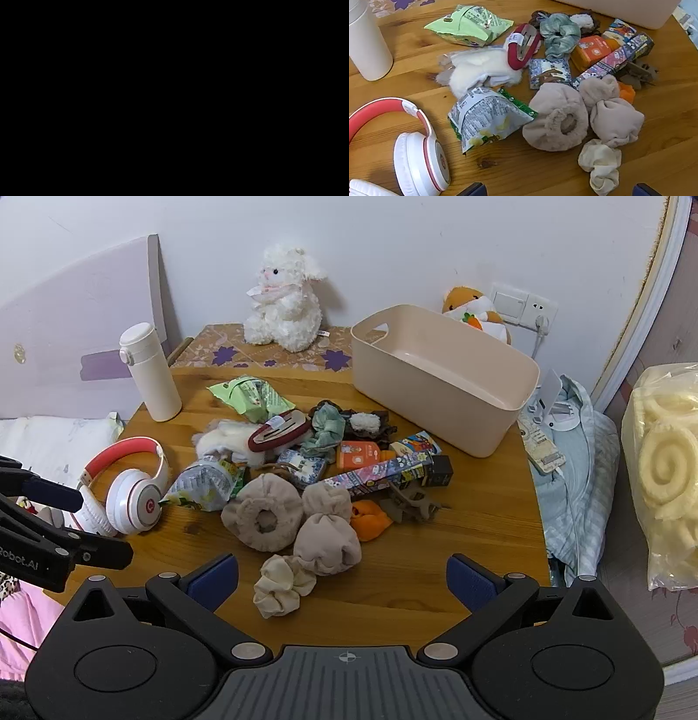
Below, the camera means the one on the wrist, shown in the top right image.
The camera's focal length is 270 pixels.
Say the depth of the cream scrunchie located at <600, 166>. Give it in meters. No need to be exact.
Approximately 0.33 m
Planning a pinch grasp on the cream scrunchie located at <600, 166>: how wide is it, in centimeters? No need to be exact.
Approximately 5 cm
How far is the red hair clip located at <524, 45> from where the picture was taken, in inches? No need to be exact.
Approximately 14 in
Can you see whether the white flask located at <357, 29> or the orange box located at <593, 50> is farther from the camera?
The orange box
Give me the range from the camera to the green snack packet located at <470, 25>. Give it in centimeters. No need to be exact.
Approximately 37 cm
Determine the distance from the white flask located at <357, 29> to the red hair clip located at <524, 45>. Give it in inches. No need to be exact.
Approximately 9 in
